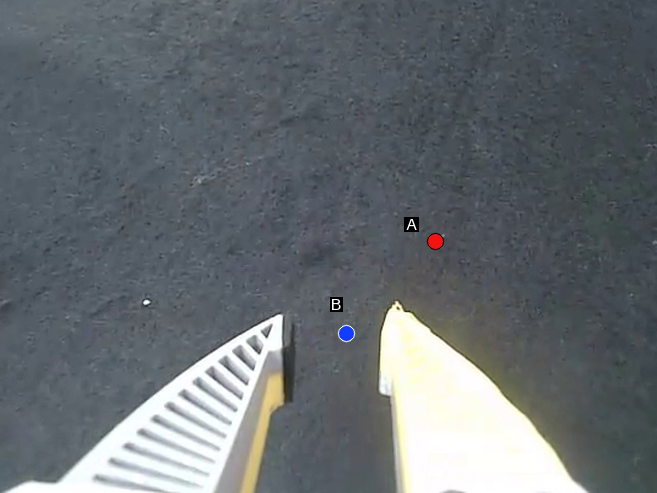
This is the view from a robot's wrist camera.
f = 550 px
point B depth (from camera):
0.179 m
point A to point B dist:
0.045 m
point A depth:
0.192 m
